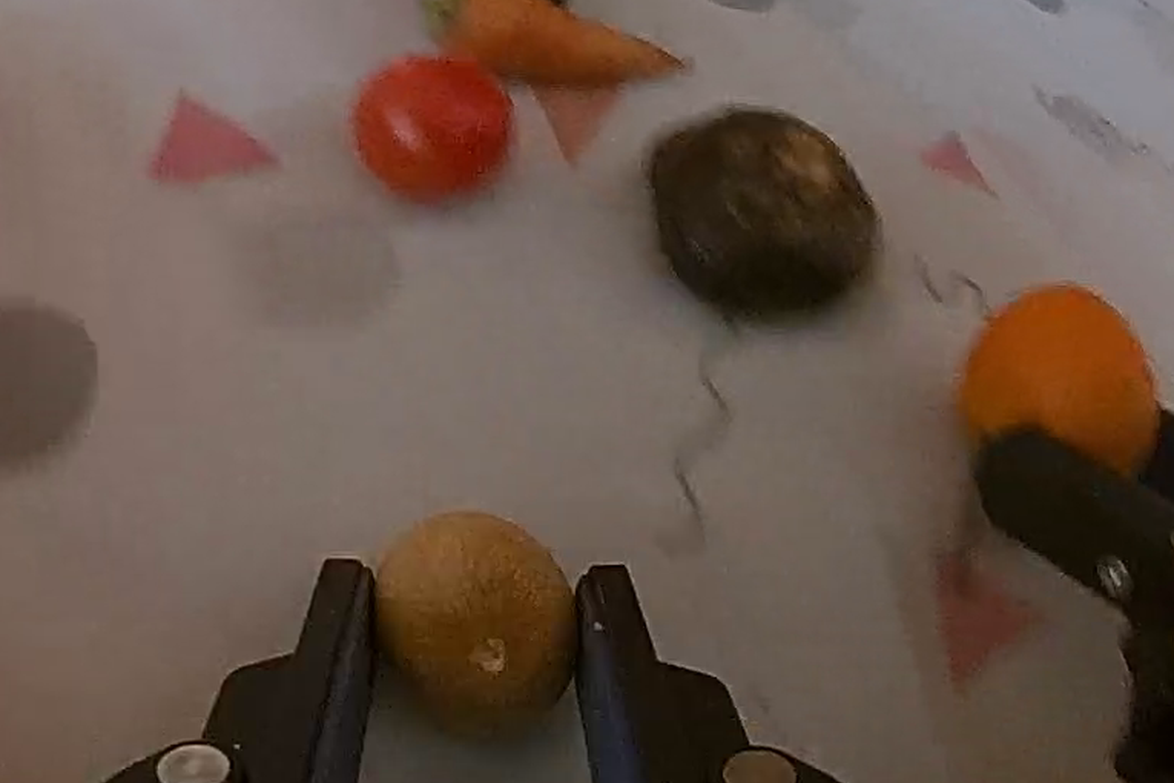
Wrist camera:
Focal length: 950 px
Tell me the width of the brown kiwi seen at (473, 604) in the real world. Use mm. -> 23
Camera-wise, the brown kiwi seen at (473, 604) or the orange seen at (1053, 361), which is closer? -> brown kiwi
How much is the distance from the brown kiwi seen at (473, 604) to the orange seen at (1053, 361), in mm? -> 109
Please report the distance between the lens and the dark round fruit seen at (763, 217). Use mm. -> 164
